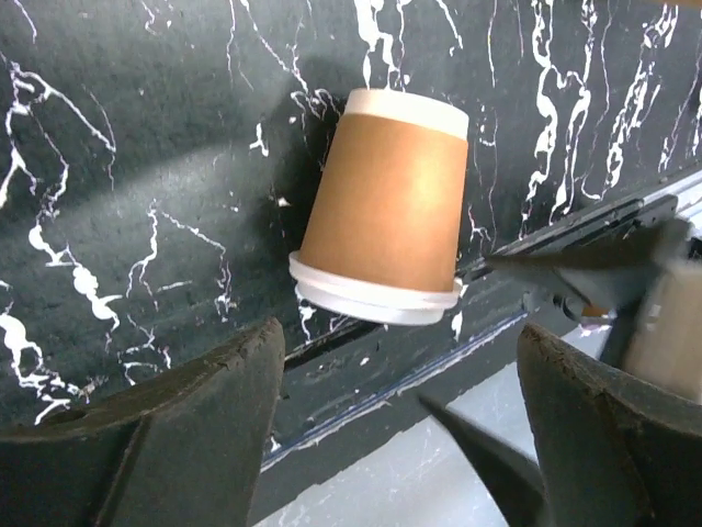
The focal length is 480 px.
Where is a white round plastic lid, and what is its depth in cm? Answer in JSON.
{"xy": [368, 301], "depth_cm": 21.0}
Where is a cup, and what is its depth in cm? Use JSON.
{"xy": [374, 260], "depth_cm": 20.9}
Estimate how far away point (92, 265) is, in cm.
20.9
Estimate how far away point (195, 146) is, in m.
0.215
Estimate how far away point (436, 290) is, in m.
0.223
